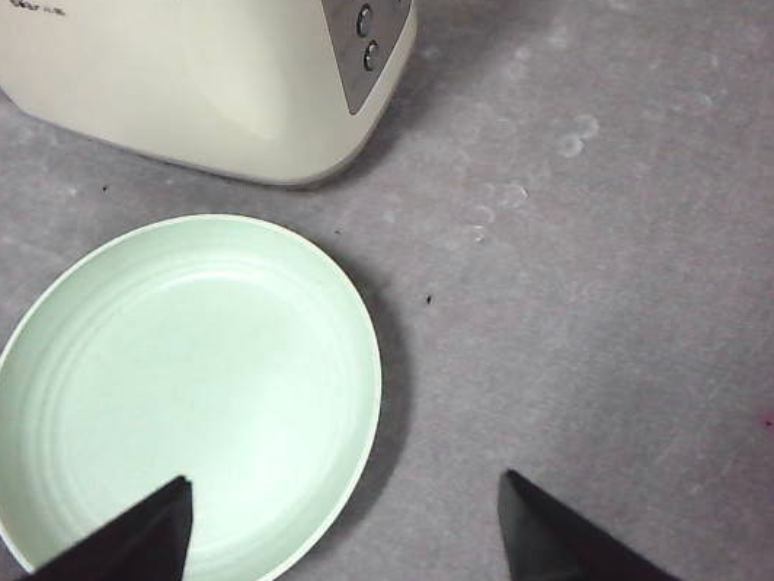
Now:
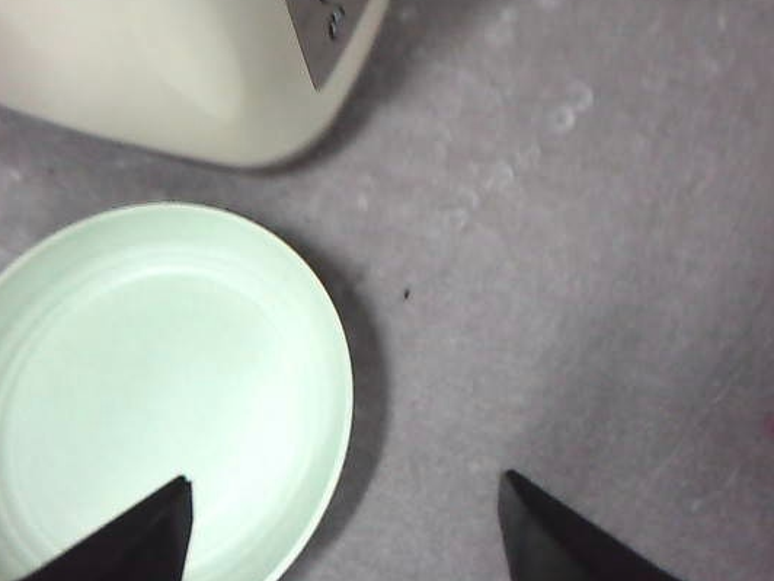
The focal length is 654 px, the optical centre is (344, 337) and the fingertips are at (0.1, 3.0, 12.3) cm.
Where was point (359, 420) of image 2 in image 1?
[385, 412]
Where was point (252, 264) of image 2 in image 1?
[290, 270]
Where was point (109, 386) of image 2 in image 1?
[155, 380]
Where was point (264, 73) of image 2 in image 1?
[307, 96]
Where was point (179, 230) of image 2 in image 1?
[223, 239]
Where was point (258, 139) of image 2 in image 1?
[295, 158]
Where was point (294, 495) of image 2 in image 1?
[324, 479]
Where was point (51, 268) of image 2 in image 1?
[105, 272]
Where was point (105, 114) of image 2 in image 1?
[160, 133]
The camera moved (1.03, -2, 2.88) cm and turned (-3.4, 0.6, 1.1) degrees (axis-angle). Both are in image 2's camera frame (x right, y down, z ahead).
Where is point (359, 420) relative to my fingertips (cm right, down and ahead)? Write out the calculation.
Same point in image 1: (385, 412)
Lens distortion: small
With the camera's turn undone = (385, 412) rotated by (3.4, -0.6, -1.1) degrees = (379, 372)
Disparity in y = 372 - 420 = -48 px
Pixels from centre = 372 - 337 = 35 px
Depth = (focal length * move down - pixels from centre * move ahead) / disparity = (654 * (-2) - 35 * 2.88) / (-48) = (-1308 - 100.8) / (-48) = -1408.8 / (-48) = 29.3 cm
Right of the camera = (x - centre x) * depth / focal length = (359 - 344) * 29.3 / 654 = 0.7 cm
Down from the camera = (y - centre y) * depth / focal length = (420 - 337) * 29.3 / 654 = 3.7 cm
From the fingertips = (right, down, depth) - fingertips = (0.7, 3.7, 29.3) - (0.1, 3.0, 12.3) = (0.6, 0.7, 17.0) cm
Would the fingertips close on that exact spot? no
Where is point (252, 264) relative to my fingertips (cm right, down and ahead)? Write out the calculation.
Same point in image 1: (290, 270)
Lens distortion: small
With the camera's turn undone = (290, 270) rotated by (3.4, -0.6, -1.1) degrees = (281, 232)
Disparity in y = 232 - 264 = -32 px
Pixels from centre = 232 - 337 = -105 px
Depth = (focal length * move down - pixels from centre * move ahead) / disparity = (654 * (-2) - (-105) * 2.88) / (-32) = (-1308 - (-302.4)) / (-32) = -1005.6 / (-32) = 31.4 cm
Right of the camera = (x - centre x) * depth / focal length = (252 - 344) * 31.4 / 654 = -4.4 cm
Down from the camera = (y - centre y) * depth / focal length = (264 - 337) * 31.4 / 654 = -3.5 cm
From the fingertips = (right, down, depth) - fingertips = (-4.4, -3.5, 31.4) - (0.1, 3.0, 12.3) = (-4.5, -6.5, 19.1) cm
Would the fingertips close on that exact spot? no
